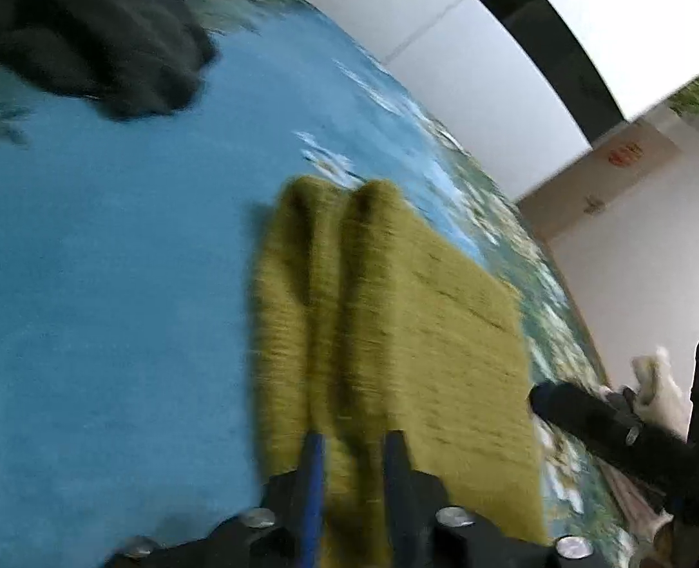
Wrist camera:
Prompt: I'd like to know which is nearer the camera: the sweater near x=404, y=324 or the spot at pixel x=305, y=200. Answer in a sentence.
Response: The sweater near x=404, y=324 is nearer the lens.

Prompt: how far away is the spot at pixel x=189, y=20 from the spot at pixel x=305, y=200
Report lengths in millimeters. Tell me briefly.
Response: Somewhere around 221mm.

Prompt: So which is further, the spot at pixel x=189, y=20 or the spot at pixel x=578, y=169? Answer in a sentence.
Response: The spot at pixel x=578, y=169 lies farther out.

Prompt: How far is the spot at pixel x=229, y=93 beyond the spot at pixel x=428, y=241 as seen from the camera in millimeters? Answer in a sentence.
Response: Depth difference is 82mm.

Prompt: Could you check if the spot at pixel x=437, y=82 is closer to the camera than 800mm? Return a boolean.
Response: False

